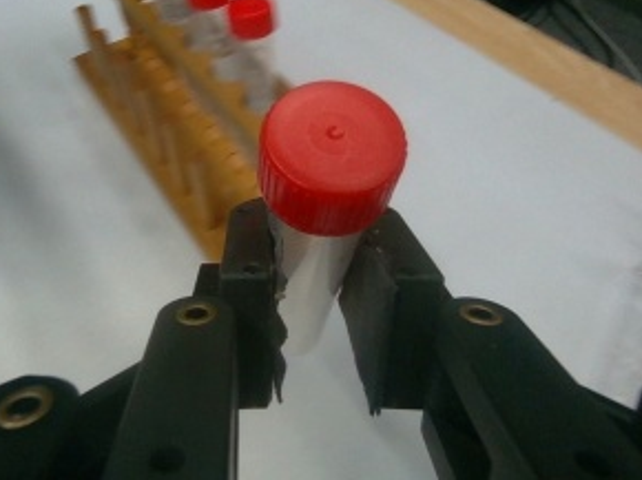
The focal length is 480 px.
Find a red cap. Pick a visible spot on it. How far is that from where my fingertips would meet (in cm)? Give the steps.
Where the fingertips would meet: pixel (300, 242), depth ≈ 11.2 cm
Red cap: pixel (333, 140), depth ≈ 5.5 cm
Ahead = object depth − fingertip depth = 5.5 − 11.2 = -5.7 cm
Right of the fingertips ≈ -0.1 cm
Down from the fingertips ≈ -1.5 cm
Total distance = √(ahead² + right² + down²) = √((-5.7)² + (-0.1)² + (-1.5)²) = 5.9 cm
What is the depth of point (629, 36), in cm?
142.3
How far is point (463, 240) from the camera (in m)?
0.283
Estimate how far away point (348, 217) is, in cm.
5.7
